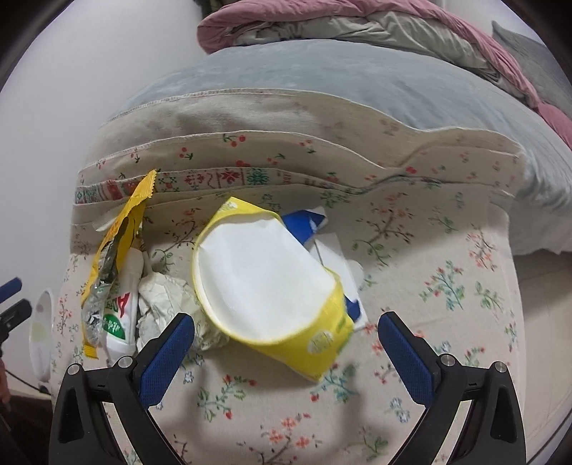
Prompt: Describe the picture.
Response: Several wrappers and other small items lie in a pile on a flower-patterned cloth, with black and blue gripper fingers reaching in from the bottom.

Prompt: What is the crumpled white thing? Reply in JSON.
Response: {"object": "crumpled piece of thin white material"}

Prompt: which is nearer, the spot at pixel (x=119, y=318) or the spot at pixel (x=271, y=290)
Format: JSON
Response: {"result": "spot at pixel (x=271, y=290)"}

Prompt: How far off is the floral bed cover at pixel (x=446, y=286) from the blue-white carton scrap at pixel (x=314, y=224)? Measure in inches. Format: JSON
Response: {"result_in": 5.2}

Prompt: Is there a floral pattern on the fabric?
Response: Yes, the fabric has a floral pattern.

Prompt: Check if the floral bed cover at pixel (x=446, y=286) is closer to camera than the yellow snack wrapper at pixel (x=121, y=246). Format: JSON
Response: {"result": false}

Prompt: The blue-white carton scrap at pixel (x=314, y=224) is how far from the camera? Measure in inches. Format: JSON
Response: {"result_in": 7.0}

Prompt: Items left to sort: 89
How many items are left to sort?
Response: There are 89 items left to sort.

